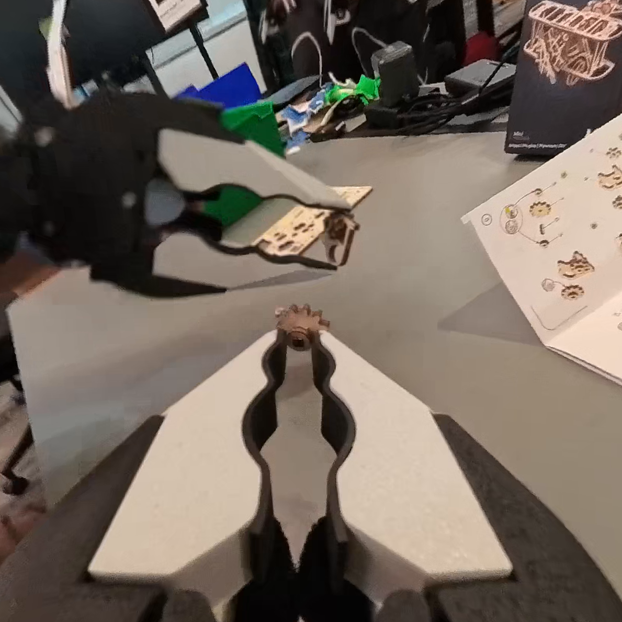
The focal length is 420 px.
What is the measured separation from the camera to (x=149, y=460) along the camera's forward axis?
78 mm

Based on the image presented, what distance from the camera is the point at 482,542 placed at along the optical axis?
63mm

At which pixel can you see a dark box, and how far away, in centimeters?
[589, 11], 36.3 centimeters

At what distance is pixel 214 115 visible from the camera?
0.23 meters

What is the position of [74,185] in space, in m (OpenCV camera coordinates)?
(-0.115, -0.057, 0.214)

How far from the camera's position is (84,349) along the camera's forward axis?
1.585ft

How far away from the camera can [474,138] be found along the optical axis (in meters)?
0.53

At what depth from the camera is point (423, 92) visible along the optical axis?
2.142ft

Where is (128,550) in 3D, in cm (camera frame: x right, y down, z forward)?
(-2.9, 3.8, 6.1)

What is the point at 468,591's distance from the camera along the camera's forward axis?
0.183 feet

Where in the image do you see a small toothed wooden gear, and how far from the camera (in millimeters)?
(300, 322), 146 millimeters

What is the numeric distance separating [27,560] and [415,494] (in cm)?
6.5

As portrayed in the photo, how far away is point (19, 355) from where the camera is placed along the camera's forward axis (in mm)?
544

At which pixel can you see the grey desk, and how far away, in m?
[471,383], 0.245 m

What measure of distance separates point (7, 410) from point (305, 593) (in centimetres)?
223.6
